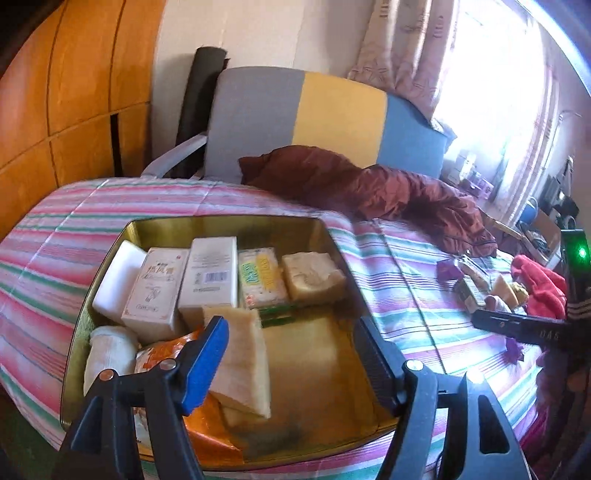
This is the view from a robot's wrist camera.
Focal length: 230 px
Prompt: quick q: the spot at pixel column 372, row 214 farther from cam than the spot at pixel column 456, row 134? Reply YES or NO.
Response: NO

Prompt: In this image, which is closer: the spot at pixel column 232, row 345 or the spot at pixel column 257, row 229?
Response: the spot at pixel column 232, row 345

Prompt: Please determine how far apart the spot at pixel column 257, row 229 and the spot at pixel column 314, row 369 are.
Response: around 19.3 cm

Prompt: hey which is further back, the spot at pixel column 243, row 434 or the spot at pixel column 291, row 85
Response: the spot at pixel column 291, row 85

